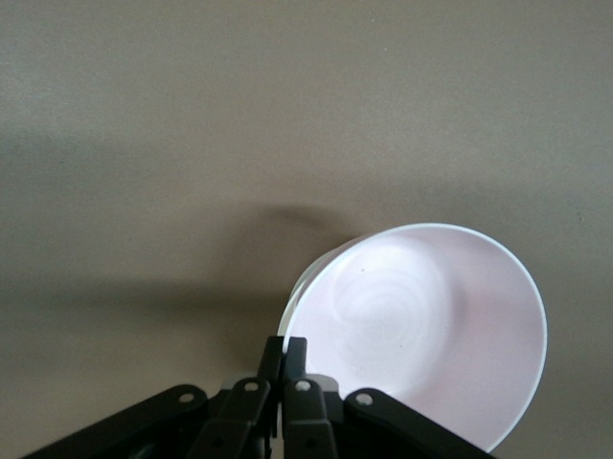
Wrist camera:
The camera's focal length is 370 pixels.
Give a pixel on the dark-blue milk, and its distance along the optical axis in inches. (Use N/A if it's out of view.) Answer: N/A
